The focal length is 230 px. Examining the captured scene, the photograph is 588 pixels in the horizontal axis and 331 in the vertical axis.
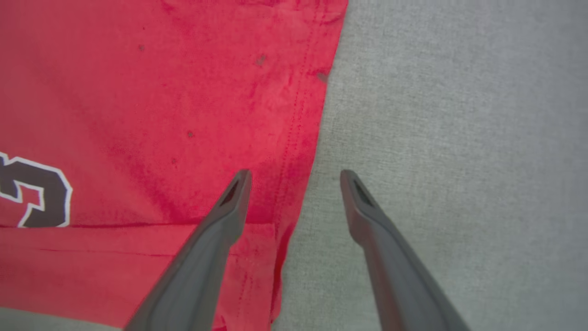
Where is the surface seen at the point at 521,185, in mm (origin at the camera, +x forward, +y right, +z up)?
(153, 164, -16)

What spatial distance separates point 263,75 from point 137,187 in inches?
3.99

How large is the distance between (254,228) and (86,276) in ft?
0.355

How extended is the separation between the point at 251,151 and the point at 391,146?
8.9cm

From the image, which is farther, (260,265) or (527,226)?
(527,226)

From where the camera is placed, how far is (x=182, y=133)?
13.5 centimetres

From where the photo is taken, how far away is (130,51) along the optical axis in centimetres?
13.3

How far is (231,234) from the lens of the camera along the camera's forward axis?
0.263ft

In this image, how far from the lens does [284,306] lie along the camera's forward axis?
147 mm

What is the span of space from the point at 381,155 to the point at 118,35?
0.593ft

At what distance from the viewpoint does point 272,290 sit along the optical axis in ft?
0.464

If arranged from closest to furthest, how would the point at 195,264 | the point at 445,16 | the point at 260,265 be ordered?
the point at 195,264 < the point at 260,265 < the point at 445,16

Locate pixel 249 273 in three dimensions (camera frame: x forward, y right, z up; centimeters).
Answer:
(13.0, -2.5, -6.4)

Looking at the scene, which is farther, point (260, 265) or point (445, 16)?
point (445, 16)

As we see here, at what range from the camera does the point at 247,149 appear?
0.137 metres

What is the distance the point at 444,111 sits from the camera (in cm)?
14.7

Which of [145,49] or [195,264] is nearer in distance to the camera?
[195,264]

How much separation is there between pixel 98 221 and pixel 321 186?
14.0 centimetres

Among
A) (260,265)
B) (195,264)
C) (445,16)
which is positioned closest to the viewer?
(195,264)

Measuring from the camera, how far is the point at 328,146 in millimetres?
141

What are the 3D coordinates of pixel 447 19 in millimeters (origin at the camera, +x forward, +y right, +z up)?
(150, 108, 100)

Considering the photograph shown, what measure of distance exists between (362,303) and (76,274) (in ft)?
0.594

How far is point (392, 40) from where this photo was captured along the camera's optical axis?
0.477 feet
